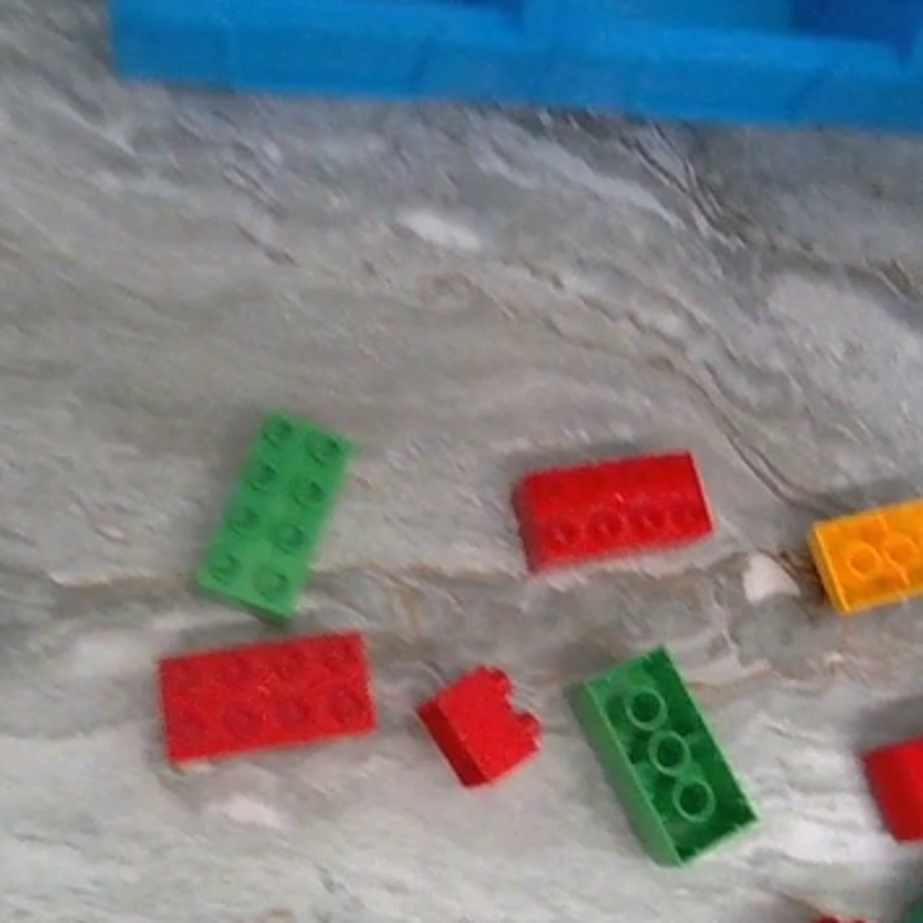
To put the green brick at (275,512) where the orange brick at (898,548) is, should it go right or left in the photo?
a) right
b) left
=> a) right
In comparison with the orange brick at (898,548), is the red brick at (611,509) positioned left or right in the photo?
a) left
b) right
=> a) left
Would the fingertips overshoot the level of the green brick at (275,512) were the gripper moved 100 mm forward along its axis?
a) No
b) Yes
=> a) No
